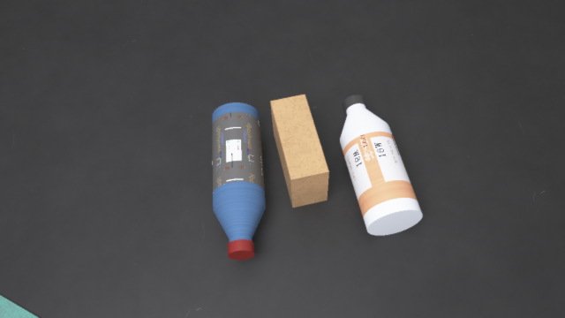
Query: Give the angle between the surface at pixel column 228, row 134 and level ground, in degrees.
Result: 14
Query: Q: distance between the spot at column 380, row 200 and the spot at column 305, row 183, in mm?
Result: 87
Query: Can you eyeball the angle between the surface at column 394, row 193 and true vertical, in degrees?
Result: 87
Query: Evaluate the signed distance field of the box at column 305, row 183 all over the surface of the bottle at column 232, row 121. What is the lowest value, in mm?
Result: 17
